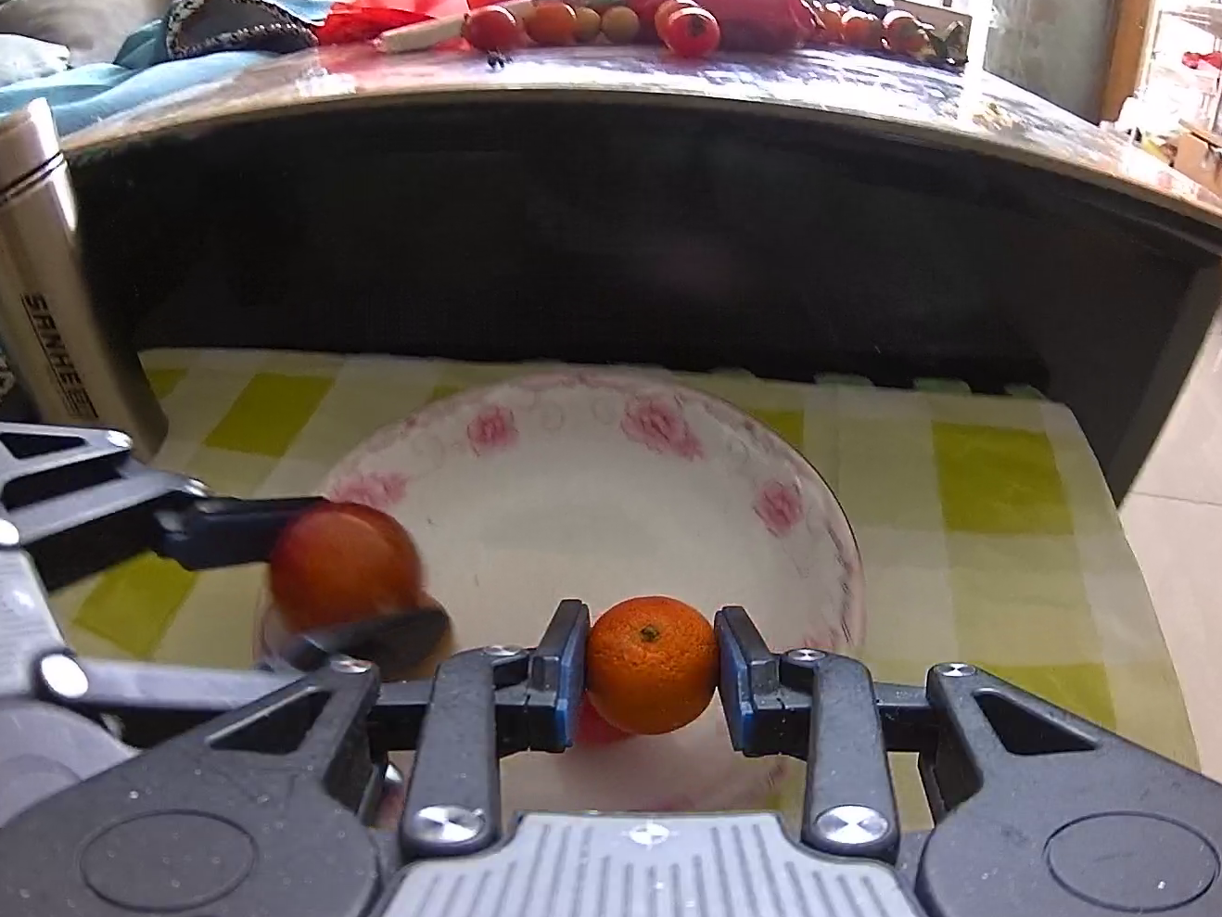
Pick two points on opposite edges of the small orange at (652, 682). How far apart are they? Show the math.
True span ≈ 2.8 cm
Opposite edges: (652, 596), (652, 735)
Span in pixels = 735 - 596 = 139 px
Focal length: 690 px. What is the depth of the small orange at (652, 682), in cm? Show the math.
Depth = focal length × true span / span in pixels = 690 × 2.8 / 139 = 13.9 cm
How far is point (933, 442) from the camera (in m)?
0.270
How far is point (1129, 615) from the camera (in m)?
0.202
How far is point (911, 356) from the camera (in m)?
0.292
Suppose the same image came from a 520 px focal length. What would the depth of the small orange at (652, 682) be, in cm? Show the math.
Depth = focal length × true span / span in pixels = 520 × 2.8 / 139 = 10.5 cm
